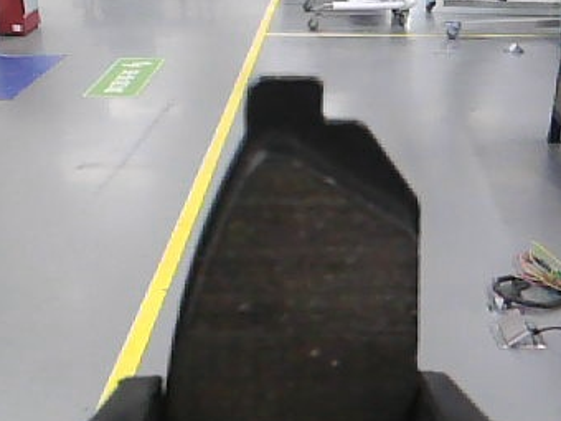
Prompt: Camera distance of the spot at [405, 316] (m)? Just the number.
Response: 0.11

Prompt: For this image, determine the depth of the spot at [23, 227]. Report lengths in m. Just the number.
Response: 2.65

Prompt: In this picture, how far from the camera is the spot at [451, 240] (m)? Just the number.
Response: 2.56

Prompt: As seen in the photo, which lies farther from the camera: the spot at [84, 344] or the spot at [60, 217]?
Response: spot at [60, 217]

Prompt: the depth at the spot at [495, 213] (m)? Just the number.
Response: 2.75

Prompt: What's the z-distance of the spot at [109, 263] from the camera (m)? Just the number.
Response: 2.42

